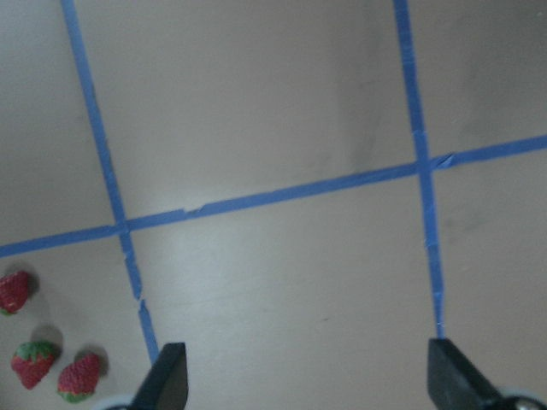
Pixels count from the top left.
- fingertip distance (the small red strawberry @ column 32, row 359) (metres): 0.279
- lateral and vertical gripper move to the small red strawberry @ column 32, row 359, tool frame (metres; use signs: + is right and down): -0.214, 0.086
